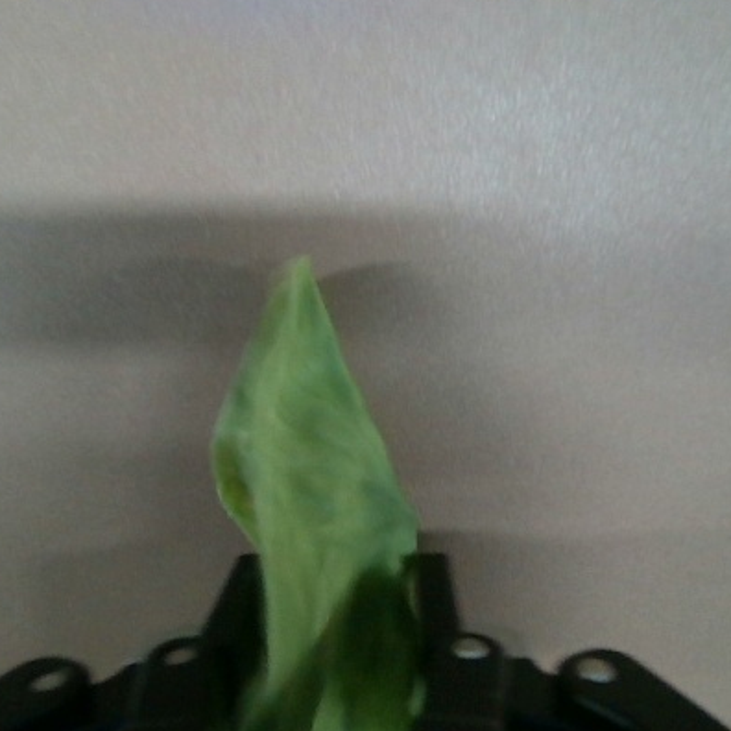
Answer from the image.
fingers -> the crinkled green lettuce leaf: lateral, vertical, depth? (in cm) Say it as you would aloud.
Left: one centimetre / up: four centimetres / back: three centimetres

